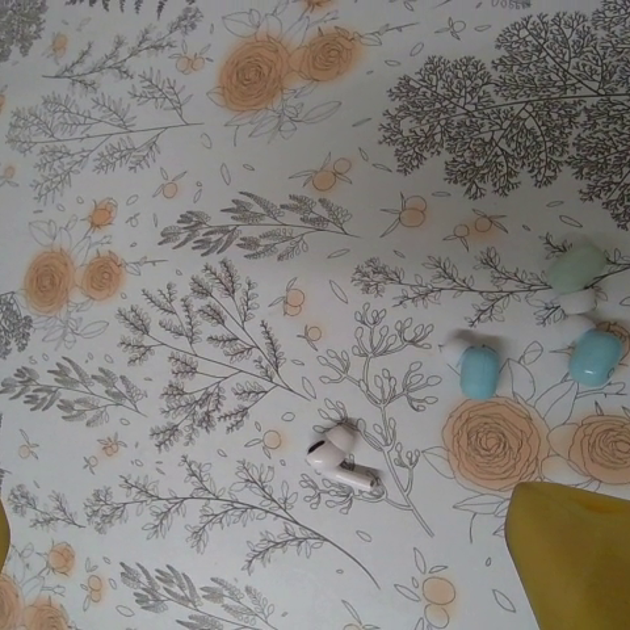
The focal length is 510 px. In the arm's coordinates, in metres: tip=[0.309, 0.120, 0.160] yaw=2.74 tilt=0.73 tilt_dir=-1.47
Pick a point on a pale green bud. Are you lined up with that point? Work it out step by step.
Pale green bud: pixel (575, 268)
Going straight down, the gripper lands at: (385, 450)
Gap right in the image ≈ 0.079 m
Gap up in the image ≈ 0.070 m
Image right, in the arm's axes = (cos(yaw), sin(yaw)) = (cos(2.74), sin(2.74)) = (-0.920, 0.391)
Image up, in the arm's axes = (-sin(yaw), cos(yaw)) = (-0.391, -0.920)
Move = gap right × image right + gap up × image up = 0.079 × (-0.920, 0.391) + 0.070 × (-0.391, -0.920) = (-0.100, -0.034) m
Target = tip + move = (0.309, 0.120) + (-0.100, -0.034) = (0.209, 0.086) m
Distance to move = √((-0.100)² + (-0.034)²) = 0.106 m
Lined up (within 0.02 m)? 0.106 ≥ 0.02, so no
